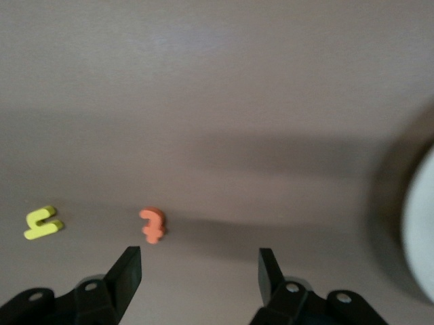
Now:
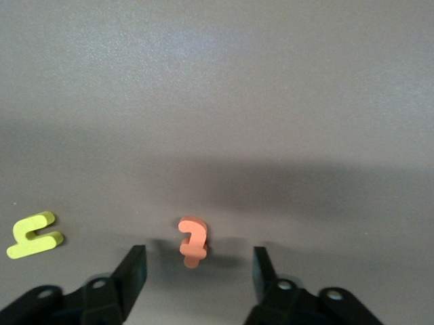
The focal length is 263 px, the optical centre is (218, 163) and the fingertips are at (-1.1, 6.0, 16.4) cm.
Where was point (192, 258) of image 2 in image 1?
[152, 237]
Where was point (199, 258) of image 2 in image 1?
[158, 236]
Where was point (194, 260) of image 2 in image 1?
[153, 238]
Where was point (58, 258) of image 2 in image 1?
[61, 239]
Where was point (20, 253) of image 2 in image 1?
[33, 235]
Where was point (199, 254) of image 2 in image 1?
[157, 234]
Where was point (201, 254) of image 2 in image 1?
[159, 233]
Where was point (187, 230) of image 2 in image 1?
[146, 217]
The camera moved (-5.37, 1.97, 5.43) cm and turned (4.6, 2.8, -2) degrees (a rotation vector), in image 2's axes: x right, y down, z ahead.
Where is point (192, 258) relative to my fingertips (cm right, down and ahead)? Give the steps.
Match in image 1: (152, 237)
Lens distortion: small
Corrected for the turn = (152, 237) rotated by (-4.6, -2.8, 2) degrees = (133, 259)
Parallax in x = 133 - 192 = -59 px
Pixels from centre = 133 - 218 = -85 px
Depth = (focal length · move right - pixels from centre · move ahead) / parallax = (263 · (-5.37) - (-85) · 5.43) / (-59) = (-1412.31 - (-461.55)) / (-59) = -950.76 / (-59) = 16.1 cm
Right of the camera = (x - centre x) · depth / focal length = (192 - 218) · 16.1 / 263 = -1.6 cm
Down from the camera = (y - centre y) · depth / focal length = (258 - 163) · 16.1 / 263 = 5.8 cm
From the fingertips = (right, down, depth) - fingertips = (-1.6, 5.8, 16.1) - (-1.1, 6.0, 16.4) = (-0.5, -0.2, -0.3) cm
Between the fingers? yes
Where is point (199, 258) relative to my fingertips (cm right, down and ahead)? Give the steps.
Match in image 1: (158, 236)
Lens distortion: small
Corrected for the turn = (158, 236) rotated by (-4.6, -2.8, 2) degrees = (140, 258)
Parallax in x = 140 - 199 = -59 px
Pixels from centre = 140 - 218 = -78 px
Depth = (focal length · move right - pixels from centre · move ahead) / parallax = (263 · (-5.37) - (-78) · 5.43) / (-59) = (-1412.31 - (-423.54)) / (-59) = -988.77 / (-59) = 16.8 cm
Right of the camera = (x - centre x) · depth / focal length = (199 - 218) · 16.8 / 263 = -1.2 cm
Down from the camera = (y - centre y) · depth / focal length = (258 - 163) · 16.8 / 263 = 6.1 cm
From the fingertips = (right, down, depth) - fingertips = (-1.2, 6.1, 16.8) - (-1.1, 6.0, 16.4) = (-0.1, 0.1, 0.4) cm
Between the fingers? yes
